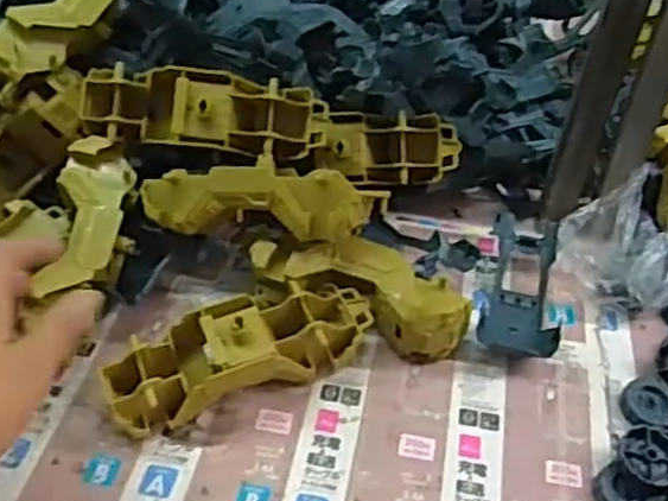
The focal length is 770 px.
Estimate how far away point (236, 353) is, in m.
0.488
